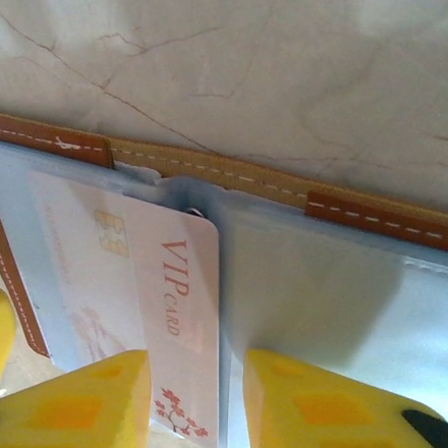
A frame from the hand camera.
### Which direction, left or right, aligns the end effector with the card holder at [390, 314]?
right

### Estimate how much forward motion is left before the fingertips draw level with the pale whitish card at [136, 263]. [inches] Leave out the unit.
0.5

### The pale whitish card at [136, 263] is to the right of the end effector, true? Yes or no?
no

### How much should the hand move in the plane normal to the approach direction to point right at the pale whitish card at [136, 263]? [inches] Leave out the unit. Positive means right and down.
(-0.6, -0.8)

